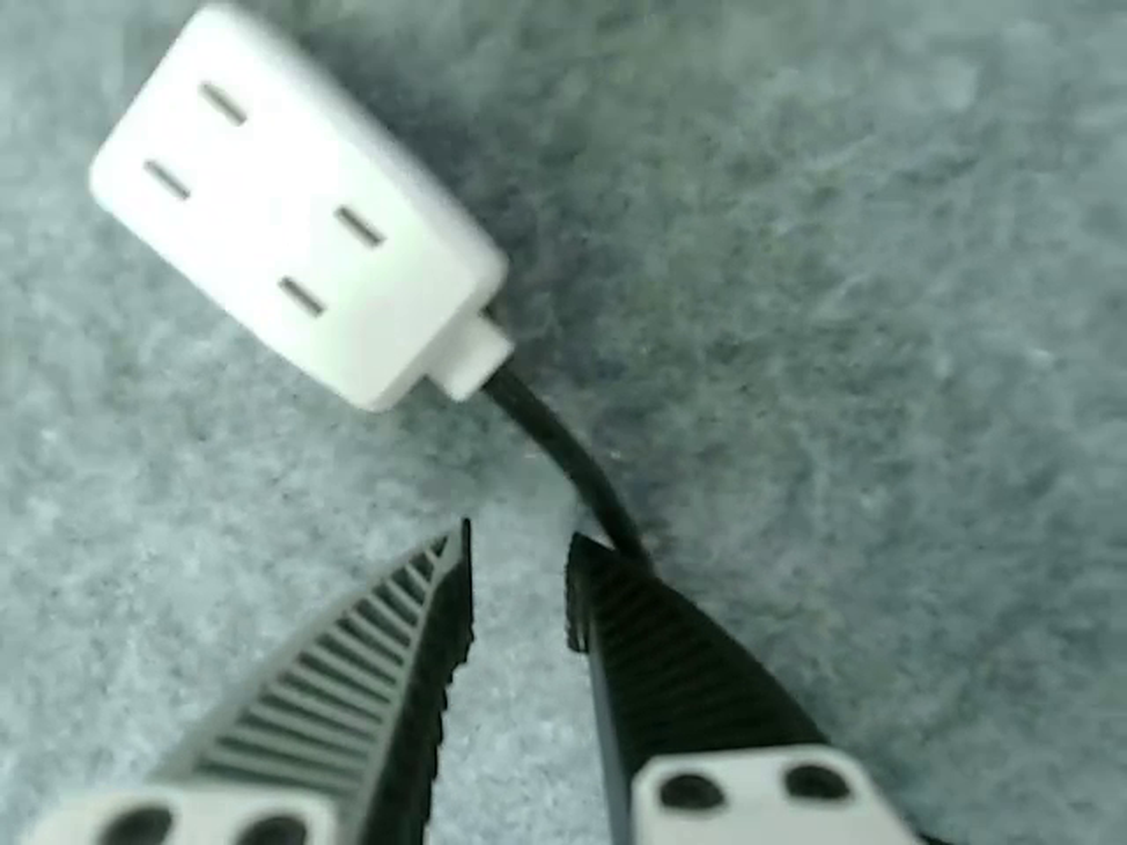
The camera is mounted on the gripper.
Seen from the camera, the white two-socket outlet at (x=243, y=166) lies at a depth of 9 centimeters.
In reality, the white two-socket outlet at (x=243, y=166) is 3 centimeters wide.
